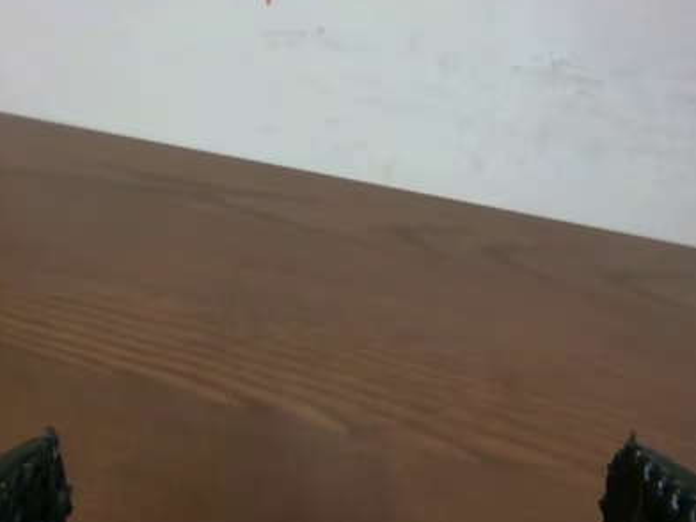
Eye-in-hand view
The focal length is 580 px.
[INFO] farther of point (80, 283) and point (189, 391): point (80, 283)
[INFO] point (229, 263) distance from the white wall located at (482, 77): 30.0 centimeters
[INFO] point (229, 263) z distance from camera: 45.3 centimeters
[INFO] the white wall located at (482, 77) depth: 55.3 centimeters
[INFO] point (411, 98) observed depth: 57.3 centimeters
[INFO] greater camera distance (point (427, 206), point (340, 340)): point (427, 206)
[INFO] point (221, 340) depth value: 37.3 centimeters
